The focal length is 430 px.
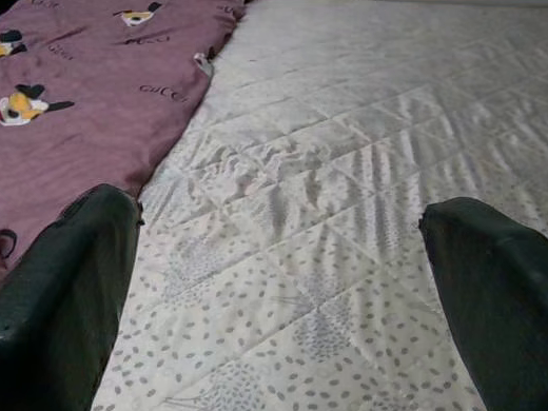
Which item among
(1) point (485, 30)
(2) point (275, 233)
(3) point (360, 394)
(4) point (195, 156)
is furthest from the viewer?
(1) point (485, 30)

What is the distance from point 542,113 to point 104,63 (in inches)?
32.82

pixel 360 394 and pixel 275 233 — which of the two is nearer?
pixel 360 394

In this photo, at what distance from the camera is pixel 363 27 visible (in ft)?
3.58

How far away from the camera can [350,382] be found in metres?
0.40

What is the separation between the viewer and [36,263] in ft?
0.21

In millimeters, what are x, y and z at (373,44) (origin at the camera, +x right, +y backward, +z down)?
(232, -1007, -376)

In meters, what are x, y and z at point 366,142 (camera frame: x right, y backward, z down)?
(0.147, -0.697, -0.101)

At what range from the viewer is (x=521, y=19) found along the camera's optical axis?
115.6 cm

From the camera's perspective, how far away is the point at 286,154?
2.184 feet

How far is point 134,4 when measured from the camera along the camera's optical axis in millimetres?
1076

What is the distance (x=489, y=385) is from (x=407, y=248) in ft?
1.51

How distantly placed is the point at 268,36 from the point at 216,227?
2.171 ft

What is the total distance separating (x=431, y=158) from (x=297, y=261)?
0.995ft

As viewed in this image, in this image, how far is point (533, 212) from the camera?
0.59 meters

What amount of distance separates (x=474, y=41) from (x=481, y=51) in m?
0.06

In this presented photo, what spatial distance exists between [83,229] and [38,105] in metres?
0.78

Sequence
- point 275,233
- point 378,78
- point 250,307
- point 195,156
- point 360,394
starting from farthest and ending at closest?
1. point 378,78
2. point 195,156
3. point 275,233
4. point 250,307
5. point 360,394

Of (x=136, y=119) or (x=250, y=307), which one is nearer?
(x=250, y=307)

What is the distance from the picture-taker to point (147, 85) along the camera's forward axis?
774 millimetres

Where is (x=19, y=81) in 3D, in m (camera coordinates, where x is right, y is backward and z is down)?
(-0.487, -0.785, -0.237)

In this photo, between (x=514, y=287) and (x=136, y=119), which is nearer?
(x=514, y=287)

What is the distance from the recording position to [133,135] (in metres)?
0.65
